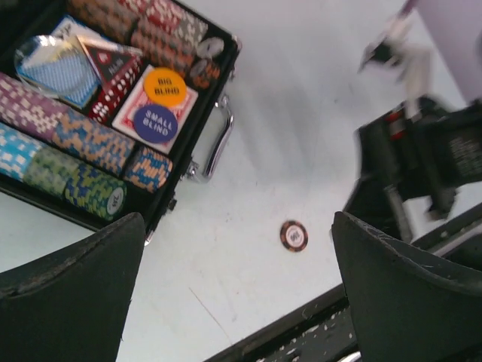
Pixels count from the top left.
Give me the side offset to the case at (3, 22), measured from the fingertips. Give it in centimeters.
22.3 centimeters to the left
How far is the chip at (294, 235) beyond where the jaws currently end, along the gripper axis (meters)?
0.129 meters
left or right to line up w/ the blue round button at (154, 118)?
Left
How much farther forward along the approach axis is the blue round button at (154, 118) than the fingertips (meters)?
0.196 meters
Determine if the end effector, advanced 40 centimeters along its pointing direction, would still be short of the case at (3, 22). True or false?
False
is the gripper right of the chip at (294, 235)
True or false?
False
